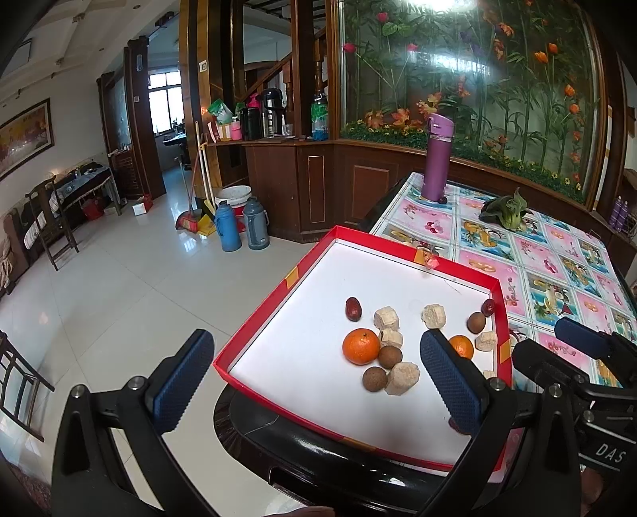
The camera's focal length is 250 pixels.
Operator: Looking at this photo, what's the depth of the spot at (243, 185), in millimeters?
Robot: 1843 mm
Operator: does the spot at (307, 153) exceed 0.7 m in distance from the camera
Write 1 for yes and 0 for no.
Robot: 1
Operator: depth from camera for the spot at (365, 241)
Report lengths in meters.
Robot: 0.350 m
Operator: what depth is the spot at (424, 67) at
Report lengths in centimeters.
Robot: 93.8 cm
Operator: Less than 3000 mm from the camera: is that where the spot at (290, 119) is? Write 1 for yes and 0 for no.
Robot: 1
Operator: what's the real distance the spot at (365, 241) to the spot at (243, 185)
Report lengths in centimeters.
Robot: 173.1 cm
